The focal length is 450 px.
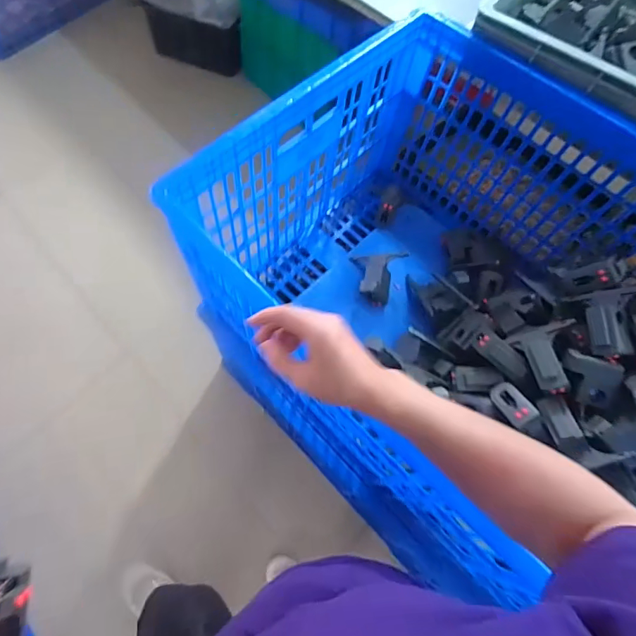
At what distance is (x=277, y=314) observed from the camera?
0.390 meters

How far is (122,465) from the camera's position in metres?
1.272

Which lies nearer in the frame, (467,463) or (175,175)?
(467,463)

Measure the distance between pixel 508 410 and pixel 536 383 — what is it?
0.063 m

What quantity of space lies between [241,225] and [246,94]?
1438 mm

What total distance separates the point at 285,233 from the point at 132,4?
151.0 cm

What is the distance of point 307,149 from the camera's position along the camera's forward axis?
0.786 metres

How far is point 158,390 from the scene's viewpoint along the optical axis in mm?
1321

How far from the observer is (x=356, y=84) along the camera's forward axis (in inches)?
29.68

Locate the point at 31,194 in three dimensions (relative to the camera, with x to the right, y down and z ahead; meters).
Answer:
(-1.162, -0.509, 1.669)

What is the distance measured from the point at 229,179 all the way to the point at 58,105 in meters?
1.795

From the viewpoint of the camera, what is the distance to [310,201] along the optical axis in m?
0.963

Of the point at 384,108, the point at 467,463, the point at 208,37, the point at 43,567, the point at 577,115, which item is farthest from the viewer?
the point at 208,37

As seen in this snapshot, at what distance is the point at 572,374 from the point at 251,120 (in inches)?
25.51

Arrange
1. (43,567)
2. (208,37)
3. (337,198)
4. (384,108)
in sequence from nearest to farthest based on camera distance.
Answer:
(384,108) → (337,198) → (43,567) → (208,37)

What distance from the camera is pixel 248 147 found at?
0.649 m

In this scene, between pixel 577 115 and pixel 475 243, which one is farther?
pixel 475 243

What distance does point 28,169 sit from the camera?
5.660 ft

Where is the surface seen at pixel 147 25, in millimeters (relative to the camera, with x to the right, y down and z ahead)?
(-736, -1263, 1711)

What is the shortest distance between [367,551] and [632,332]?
0.823 meters

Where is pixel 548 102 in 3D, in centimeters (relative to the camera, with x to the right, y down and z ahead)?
(39.5, -37.8, 75.3)

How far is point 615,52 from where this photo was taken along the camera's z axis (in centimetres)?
74.1

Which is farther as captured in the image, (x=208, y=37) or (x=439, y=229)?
(x=208, y=37)
